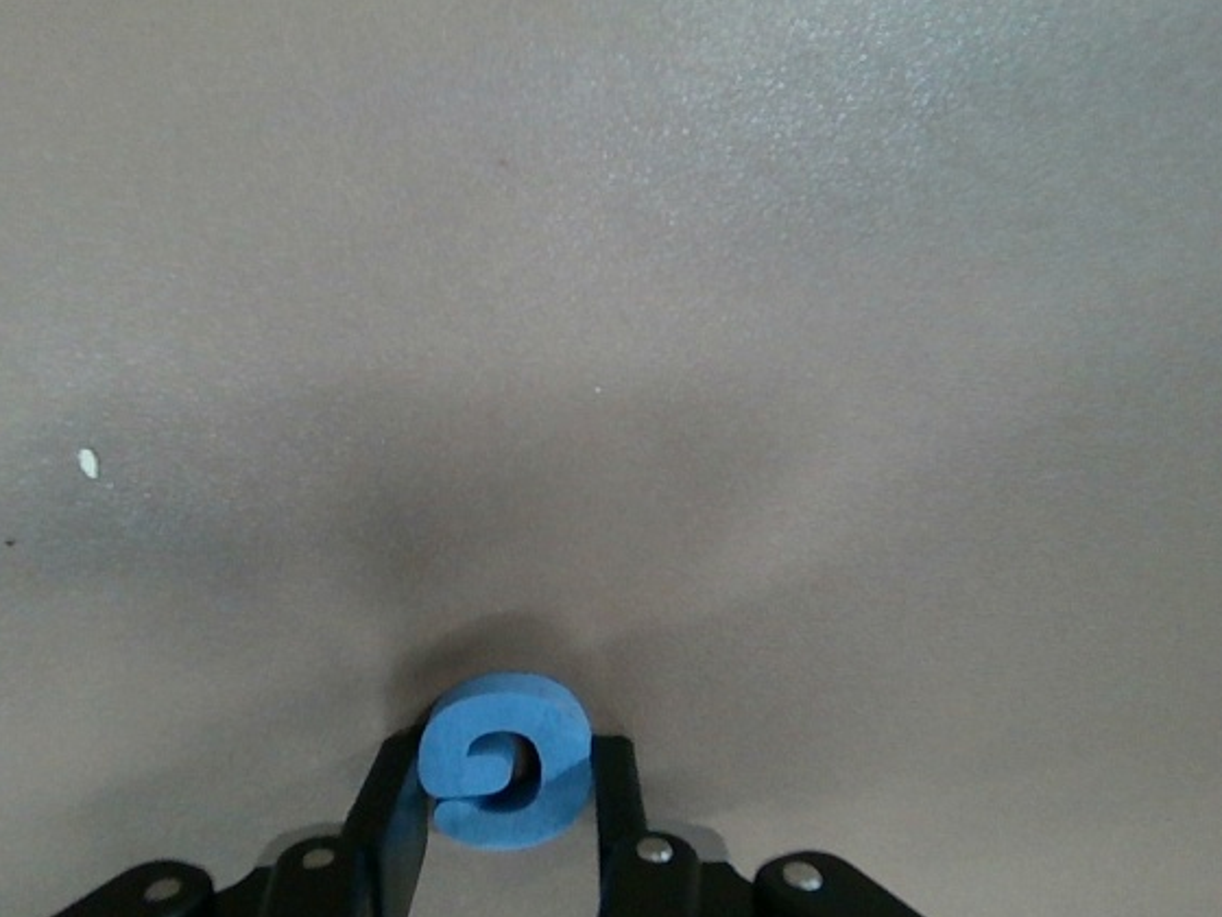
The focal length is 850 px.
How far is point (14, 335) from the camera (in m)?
0.14
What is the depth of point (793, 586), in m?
0.15
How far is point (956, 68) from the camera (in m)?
0.13
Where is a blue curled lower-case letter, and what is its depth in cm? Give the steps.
Pixel: (492, 808)
Edge pixels: (505, 673), (505, 848)
Apparent span = 848 - 673 = 175 px
Physical span ≈ 3.1 cm
Distance = focal length * physical span / apparent span = 850 * 3.1 / 175 = 15.1 cm
